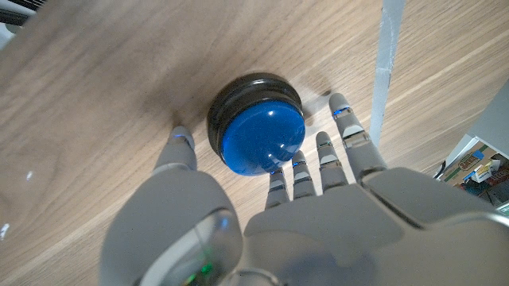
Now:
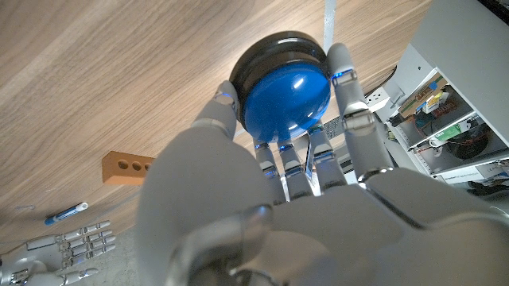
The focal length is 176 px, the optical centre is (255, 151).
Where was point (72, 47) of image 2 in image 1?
[111, 217]
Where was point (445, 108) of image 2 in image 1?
[501, 175]
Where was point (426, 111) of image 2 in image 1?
[477, 180]
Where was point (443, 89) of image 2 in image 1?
[492, 157]
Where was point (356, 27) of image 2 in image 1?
[402, 144]
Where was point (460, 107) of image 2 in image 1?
out of view
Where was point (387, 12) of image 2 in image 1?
[435, 128]
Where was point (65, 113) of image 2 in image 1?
[91, 263]
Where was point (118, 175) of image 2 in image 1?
out of view
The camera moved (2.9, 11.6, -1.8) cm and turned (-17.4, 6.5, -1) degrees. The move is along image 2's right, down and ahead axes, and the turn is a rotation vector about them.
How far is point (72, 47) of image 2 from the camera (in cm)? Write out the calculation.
Match in image 1: (111, 217)
Lens distortion: small, but non-square pixels can throw off triangulation
Depth by eye ≈ 20.1 cm
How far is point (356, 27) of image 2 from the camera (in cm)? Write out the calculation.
Match in image 1: (402, 144)
Lens distortion: small, but non-square pixels can throw off triangulation
Depth by eye ≈ 33.9 cm
